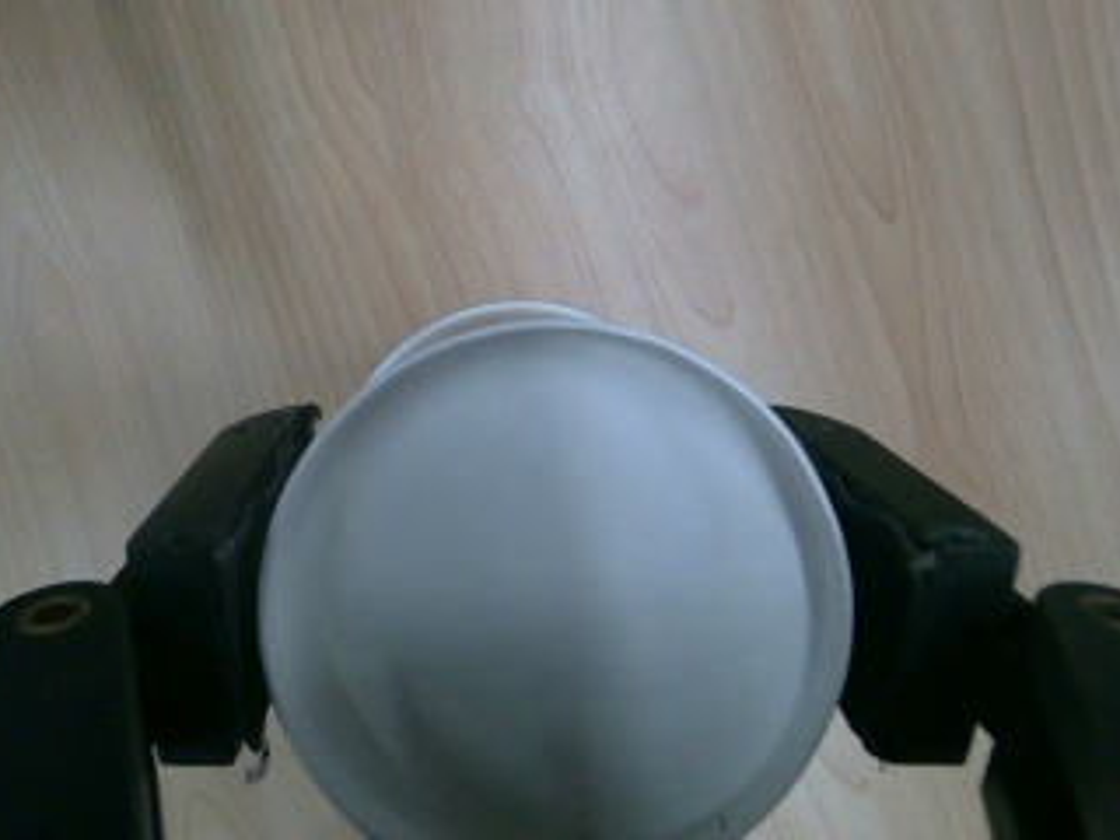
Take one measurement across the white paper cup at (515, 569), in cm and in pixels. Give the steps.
True size ≈ 5.5 cm
Edge pixels: (264, 566), (845, 574)
Apparent size = √((845 − 264)² + (574 − 566)²) = 581 px
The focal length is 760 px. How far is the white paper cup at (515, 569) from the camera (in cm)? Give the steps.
Depth = focal length × true size / apparent size = 760 × 5.5 / 581 = 7.2 cm
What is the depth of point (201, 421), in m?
0.261
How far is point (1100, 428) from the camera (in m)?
0.253
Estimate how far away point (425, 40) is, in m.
0.255
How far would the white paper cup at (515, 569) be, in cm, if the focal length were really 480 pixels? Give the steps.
Depth = focal length × true size / apparent size = 480 × 5.5 / 581 = 4.5 cm
